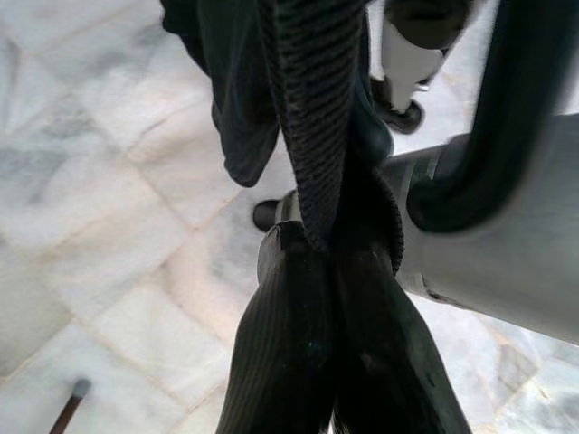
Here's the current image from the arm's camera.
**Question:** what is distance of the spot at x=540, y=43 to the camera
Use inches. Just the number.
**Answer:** 3.5

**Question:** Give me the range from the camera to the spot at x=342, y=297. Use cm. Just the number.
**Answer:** 6.2

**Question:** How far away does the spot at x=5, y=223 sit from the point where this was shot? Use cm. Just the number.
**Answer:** 66.0

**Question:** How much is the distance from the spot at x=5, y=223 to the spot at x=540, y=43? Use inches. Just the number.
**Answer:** 32.2

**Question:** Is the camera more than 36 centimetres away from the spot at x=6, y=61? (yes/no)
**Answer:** Yes

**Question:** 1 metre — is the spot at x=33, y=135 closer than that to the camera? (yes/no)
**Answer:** Yes

